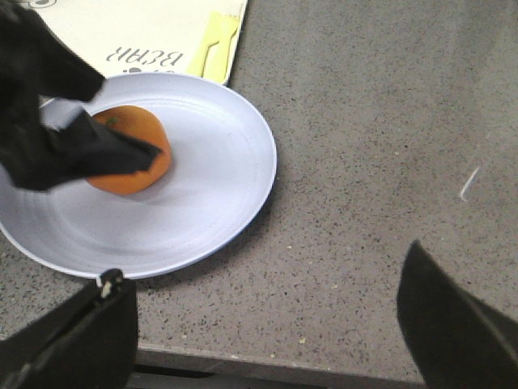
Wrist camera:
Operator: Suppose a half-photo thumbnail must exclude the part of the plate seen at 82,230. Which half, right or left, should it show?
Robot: Right
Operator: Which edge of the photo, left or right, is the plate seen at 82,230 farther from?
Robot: Right
